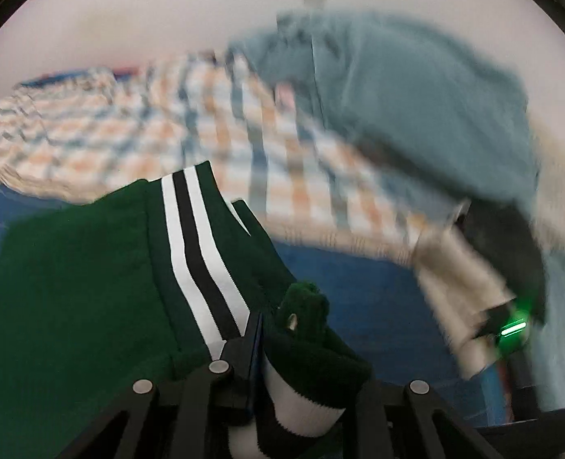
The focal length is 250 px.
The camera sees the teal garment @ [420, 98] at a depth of 420 millimetres.
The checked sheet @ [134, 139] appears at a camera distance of 421 millimetres.
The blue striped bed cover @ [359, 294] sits 318 millimetres from the camera.
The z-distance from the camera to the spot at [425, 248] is 356 millimetres.
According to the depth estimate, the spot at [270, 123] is 503 millimetres from the camera.
